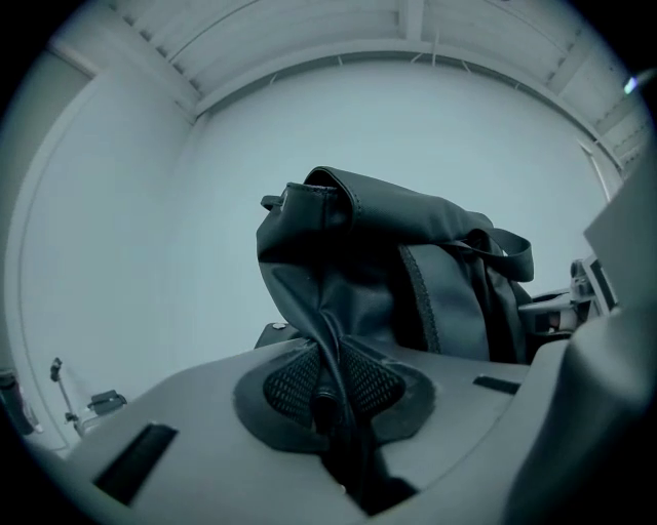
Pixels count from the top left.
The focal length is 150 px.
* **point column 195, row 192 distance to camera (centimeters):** 76
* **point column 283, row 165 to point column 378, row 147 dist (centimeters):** 43
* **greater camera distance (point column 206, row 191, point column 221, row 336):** point column 206, row 191
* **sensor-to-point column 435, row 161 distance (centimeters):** 50
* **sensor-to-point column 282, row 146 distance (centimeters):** 65
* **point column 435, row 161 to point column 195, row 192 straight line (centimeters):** 133
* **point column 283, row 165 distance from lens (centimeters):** 63
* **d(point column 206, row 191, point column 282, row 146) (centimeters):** 53
